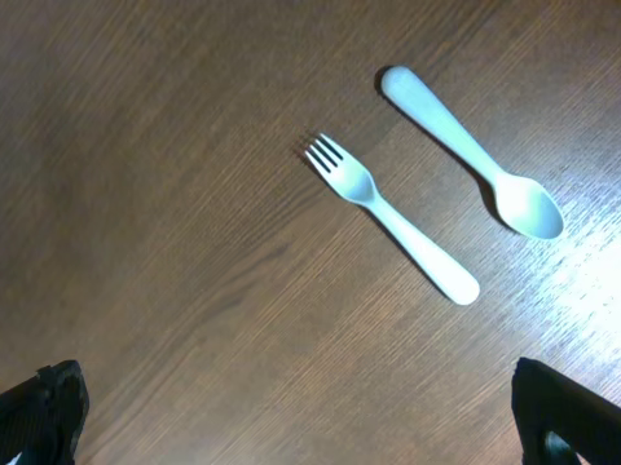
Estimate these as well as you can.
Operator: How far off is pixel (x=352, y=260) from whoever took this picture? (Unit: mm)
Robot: 310 millimetres
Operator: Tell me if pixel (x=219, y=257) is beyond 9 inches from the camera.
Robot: yep
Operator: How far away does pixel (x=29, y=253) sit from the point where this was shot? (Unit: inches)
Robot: 12.4 inches
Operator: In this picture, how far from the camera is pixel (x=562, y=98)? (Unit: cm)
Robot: 29.1 centimetres
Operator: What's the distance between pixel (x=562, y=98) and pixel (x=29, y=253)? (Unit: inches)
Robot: 15.9 inches
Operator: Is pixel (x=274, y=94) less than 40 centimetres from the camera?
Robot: yep
